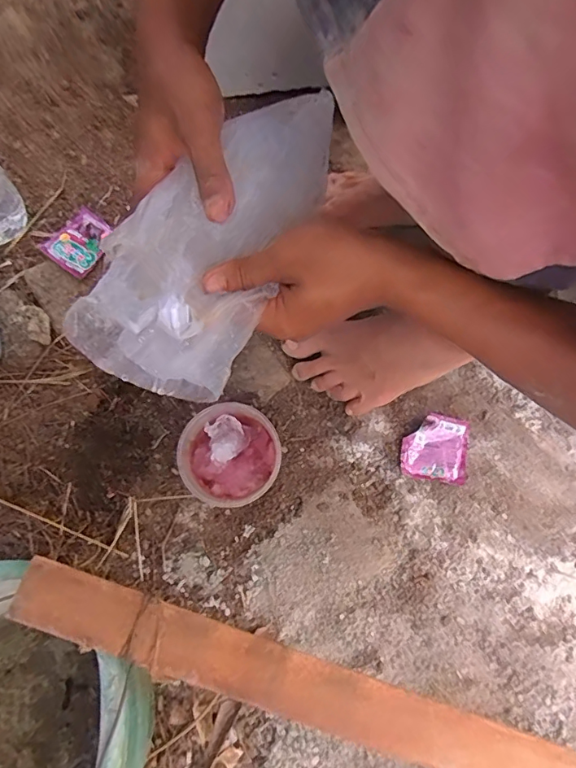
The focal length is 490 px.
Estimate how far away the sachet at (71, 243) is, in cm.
61.9
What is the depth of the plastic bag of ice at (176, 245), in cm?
32.9
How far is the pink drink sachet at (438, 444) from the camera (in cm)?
55.1
